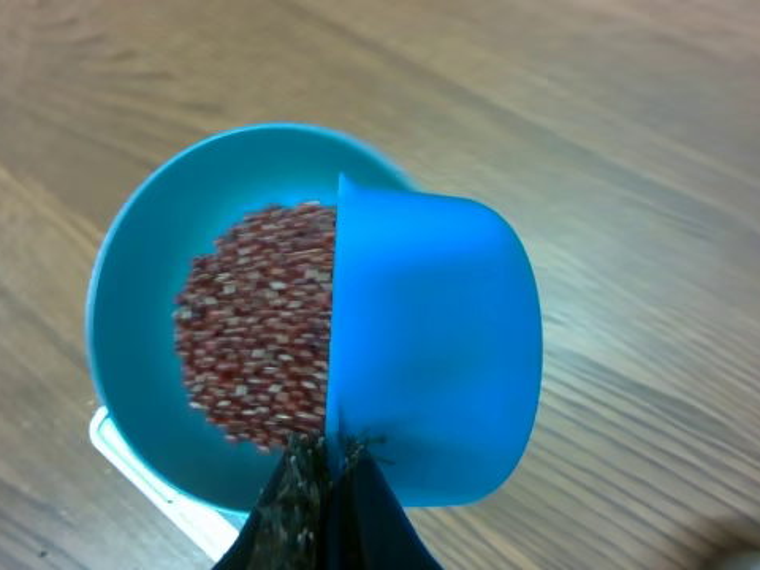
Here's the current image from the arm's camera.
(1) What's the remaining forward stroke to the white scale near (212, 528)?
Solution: 5.5 inches
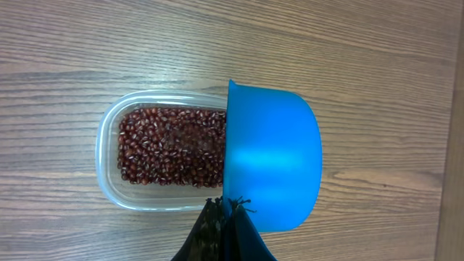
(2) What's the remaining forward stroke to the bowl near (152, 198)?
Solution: 5.1 inches
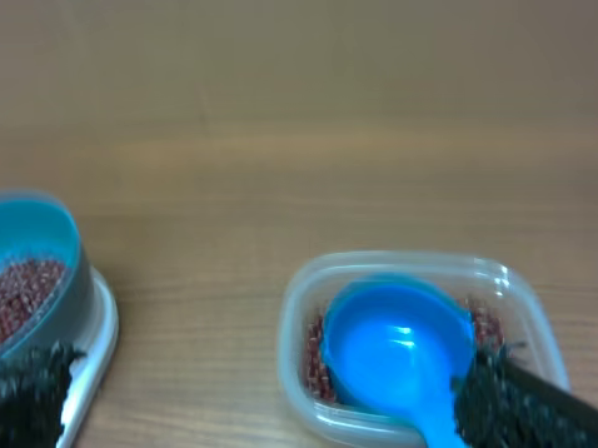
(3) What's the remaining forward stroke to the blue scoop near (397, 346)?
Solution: 6.0 inches
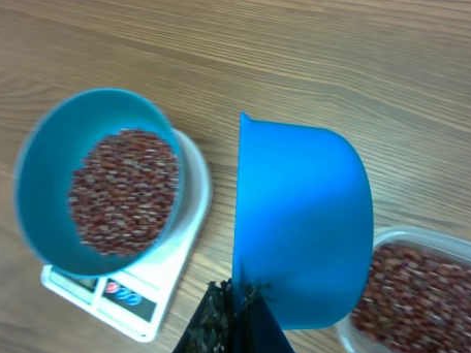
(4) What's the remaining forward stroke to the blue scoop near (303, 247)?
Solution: 0.5 inches
